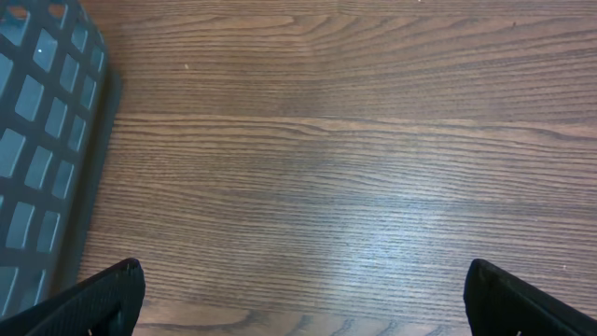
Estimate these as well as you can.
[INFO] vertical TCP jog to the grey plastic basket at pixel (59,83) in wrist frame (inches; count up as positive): 1.4
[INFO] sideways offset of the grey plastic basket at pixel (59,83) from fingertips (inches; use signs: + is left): 6.4
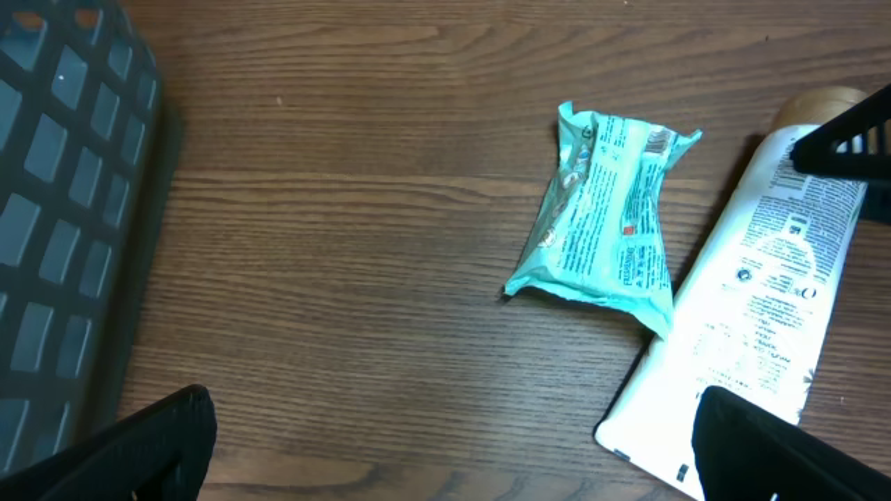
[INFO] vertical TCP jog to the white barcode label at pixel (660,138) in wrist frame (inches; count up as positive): 0.8
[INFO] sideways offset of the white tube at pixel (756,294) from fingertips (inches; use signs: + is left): -5.6
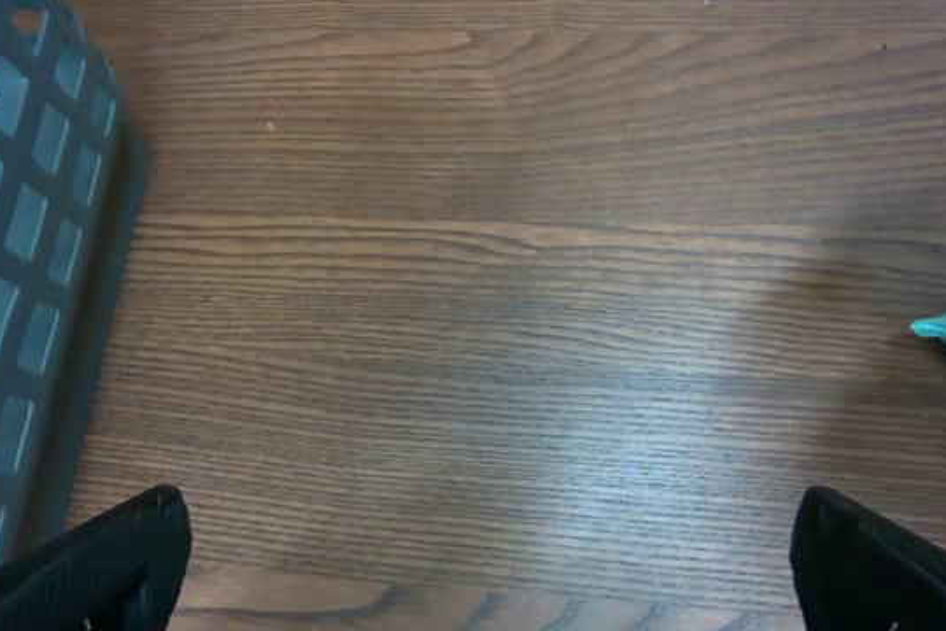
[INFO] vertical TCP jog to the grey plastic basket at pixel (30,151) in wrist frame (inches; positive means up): 1.5
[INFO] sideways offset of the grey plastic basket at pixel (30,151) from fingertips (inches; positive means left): 6.4
